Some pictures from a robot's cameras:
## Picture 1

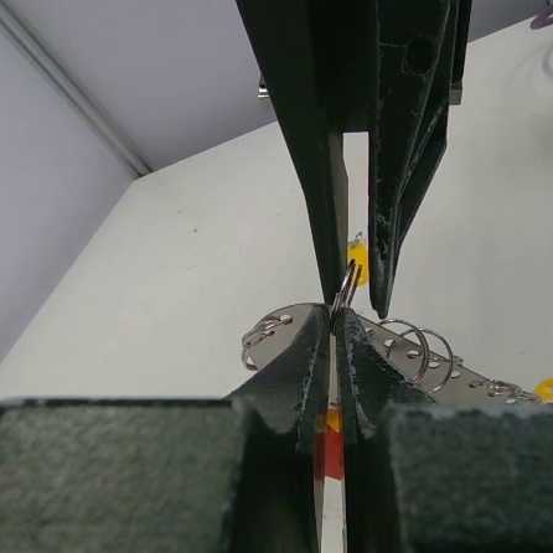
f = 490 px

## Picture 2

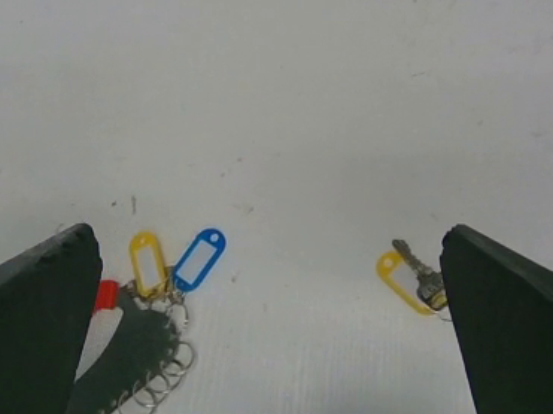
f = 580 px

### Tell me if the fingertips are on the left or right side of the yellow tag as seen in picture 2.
right

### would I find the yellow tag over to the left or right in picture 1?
right

